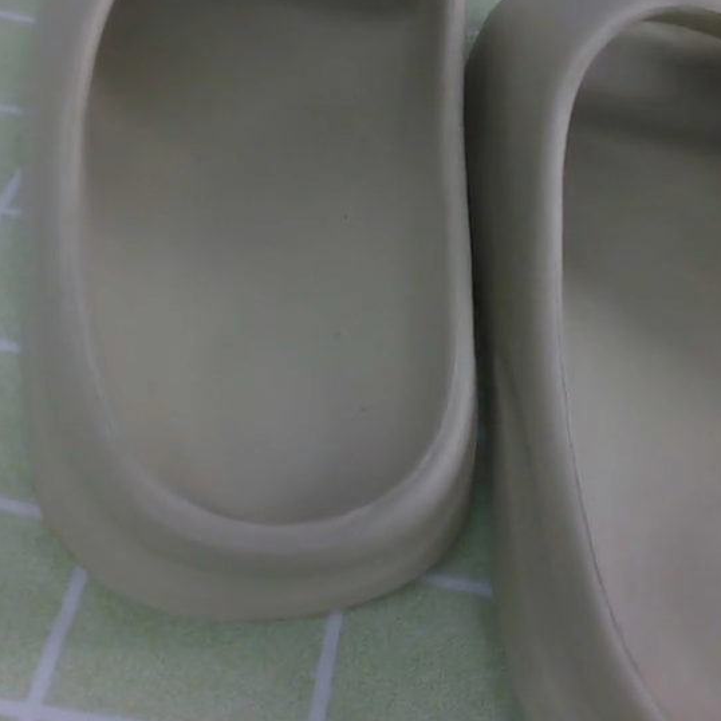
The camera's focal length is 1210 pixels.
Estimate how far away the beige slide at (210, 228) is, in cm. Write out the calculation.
Actual size ≈ 9.1 cm
Opposite edges: (28, 233), (467, 221)
Size in the image = √((467 - 28)² + (233 - 221)²) = 439 px
Distance from the camera = focal length · actual size / size in the image = 1210 · 9.1 / 439 = 25.1 cm
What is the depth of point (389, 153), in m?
0.296
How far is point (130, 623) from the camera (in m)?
0.221
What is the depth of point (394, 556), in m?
0.224
